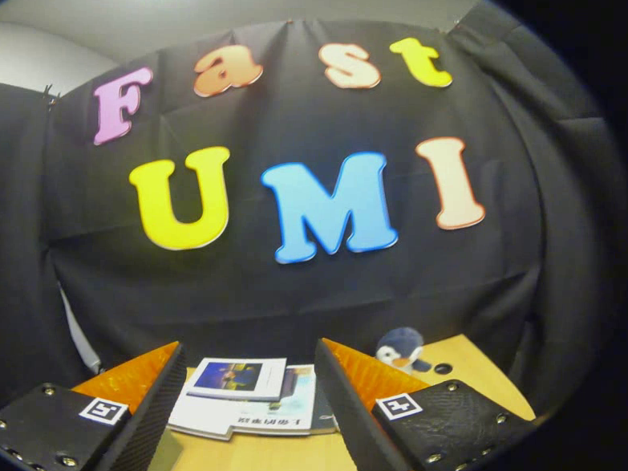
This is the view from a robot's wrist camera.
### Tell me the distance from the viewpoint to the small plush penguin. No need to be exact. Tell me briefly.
450 millimetres, roughly.

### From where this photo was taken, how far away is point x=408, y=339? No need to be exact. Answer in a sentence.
Its depth is about 447 millimetres.

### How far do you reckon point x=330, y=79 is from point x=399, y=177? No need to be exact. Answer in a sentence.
The distance is about 418 millimetres.

